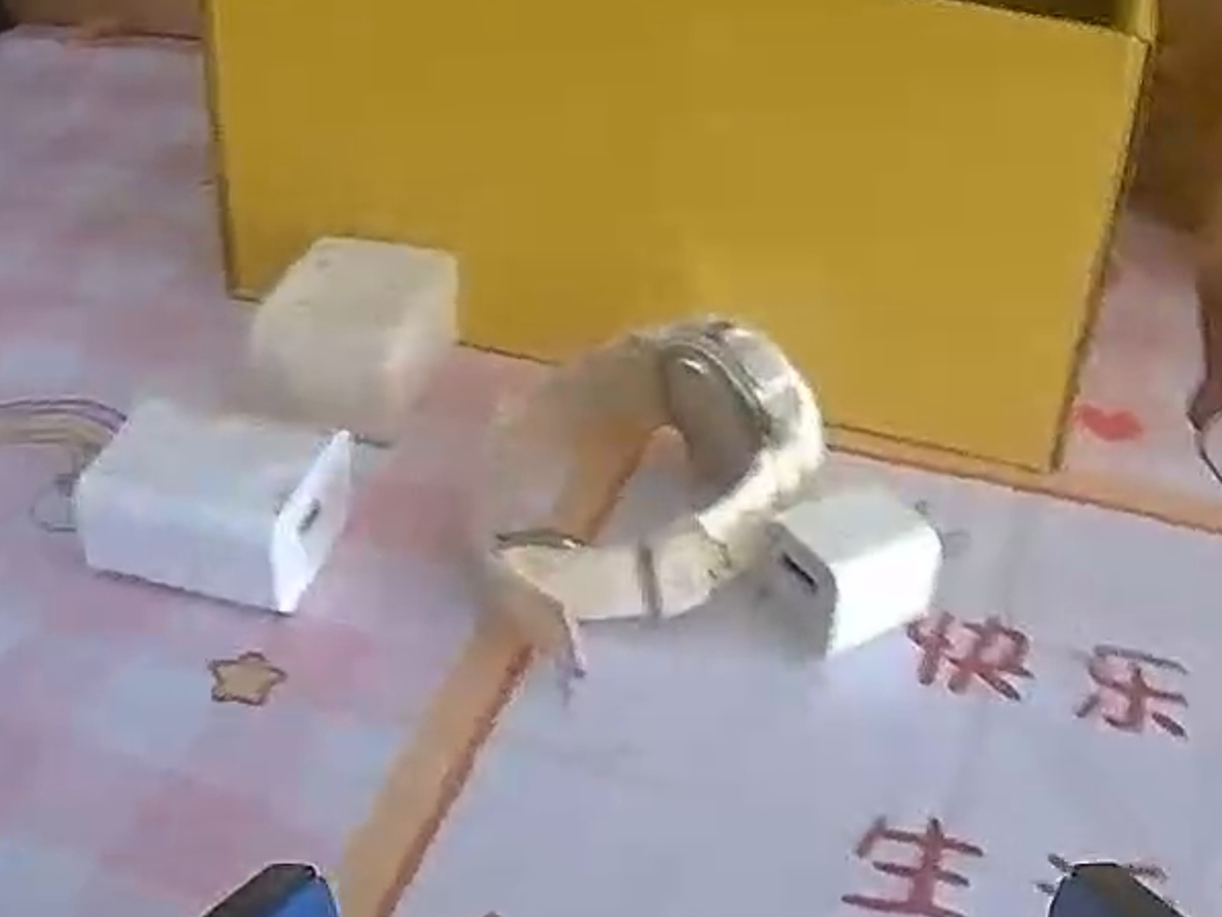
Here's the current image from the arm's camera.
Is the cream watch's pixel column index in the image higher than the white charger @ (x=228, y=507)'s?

yes

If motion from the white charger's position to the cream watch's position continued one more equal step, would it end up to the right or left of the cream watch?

right

